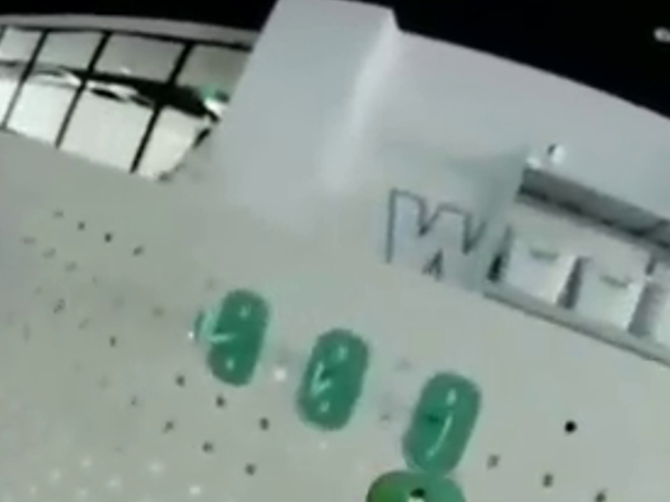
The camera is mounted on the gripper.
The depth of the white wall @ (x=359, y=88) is 2726 mm.
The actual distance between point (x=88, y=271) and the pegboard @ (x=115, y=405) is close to 77 mm.
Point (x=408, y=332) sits 218 mm from the camera.
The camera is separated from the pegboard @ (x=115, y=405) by 262 mm.
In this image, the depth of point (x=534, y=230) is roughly 2467 mm.
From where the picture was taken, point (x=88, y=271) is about 278 mm away.
